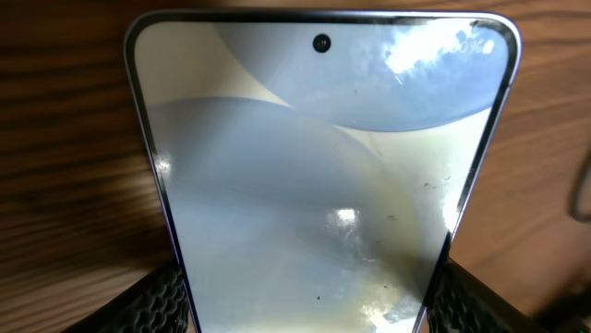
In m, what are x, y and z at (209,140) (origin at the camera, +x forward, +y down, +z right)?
(0.068, -0.006, -0.020)

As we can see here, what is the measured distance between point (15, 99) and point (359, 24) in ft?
0.230

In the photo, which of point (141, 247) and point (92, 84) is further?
point (141, 247)

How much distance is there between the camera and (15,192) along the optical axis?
6.9 cm

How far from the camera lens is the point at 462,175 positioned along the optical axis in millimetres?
71

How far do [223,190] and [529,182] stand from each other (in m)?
0.176

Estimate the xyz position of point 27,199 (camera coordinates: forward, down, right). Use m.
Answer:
(0.070, 0.008, -0.064)

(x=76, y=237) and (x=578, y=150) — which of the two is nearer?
(x=76, y=237)

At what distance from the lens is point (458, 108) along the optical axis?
63 millimetres

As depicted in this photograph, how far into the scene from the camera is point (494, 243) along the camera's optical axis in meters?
0.192

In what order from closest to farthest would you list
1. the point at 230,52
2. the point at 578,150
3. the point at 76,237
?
1. the point at 230,52
2. the point at 76,237
3. the point at 578,150

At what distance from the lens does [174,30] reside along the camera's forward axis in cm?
5.7

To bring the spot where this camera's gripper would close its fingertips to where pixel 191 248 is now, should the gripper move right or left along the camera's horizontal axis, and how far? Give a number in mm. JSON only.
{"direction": "left", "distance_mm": 28}

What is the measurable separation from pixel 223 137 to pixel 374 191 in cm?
3.8

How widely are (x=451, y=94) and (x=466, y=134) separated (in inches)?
0.41

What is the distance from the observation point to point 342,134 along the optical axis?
0.067m

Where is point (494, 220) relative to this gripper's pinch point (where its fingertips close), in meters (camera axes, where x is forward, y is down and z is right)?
(0.079, -0.002, 0.117)

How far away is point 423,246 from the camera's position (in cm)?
8.2

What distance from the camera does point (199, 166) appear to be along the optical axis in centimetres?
7.1

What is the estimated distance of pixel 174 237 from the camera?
81 mm

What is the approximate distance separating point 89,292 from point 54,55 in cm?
7.0

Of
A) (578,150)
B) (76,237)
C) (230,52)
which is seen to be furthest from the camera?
(578,150)

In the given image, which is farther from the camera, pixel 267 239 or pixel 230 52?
pixel 267 239

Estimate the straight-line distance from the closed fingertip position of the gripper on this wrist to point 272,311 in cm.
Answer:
1.5

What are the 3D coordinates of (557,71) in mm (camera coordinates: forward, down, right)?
(125, -40, 110)

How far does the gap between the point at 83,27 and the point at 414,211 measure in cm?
8.3

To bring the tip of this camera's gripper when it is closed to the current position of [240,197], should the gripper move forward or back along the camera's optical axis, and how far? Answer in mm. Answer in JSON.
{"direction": "back", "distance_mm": 19}
